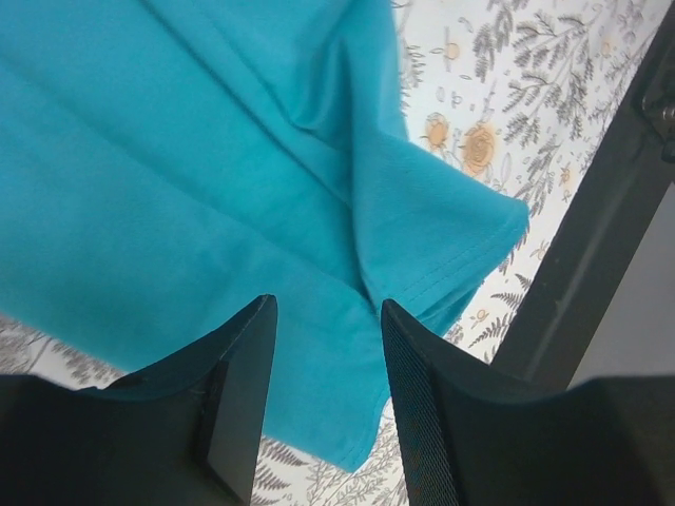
> Nudging the teal cloth at <207, 155> so it sits nearer the image's vertical centre line means moving it which way, left or right?
right
> Suppose two grippers wait at opposite side edges of the image. Which one, left or right, has the longer reach to the teal cloth at <207, 155>?
right
